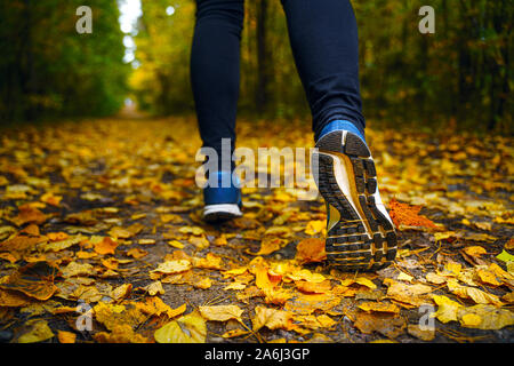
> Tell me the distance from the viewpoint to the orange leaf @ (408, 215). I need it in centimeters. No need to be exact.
About 71 cm
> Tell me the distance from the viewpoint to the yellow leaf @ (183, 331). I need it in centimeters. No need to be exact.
About 57 cm
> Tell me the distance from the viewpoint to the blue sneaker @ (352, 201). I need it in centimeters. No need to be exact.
About 65 cm
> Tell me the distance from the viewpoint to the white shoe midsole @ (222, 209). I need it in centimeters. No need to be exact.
About 89 cm
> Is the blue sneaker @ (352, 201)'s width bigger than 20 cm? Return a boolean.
False
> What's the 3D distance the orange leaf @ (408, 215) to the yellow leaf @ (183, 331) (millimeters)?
About 392 mm
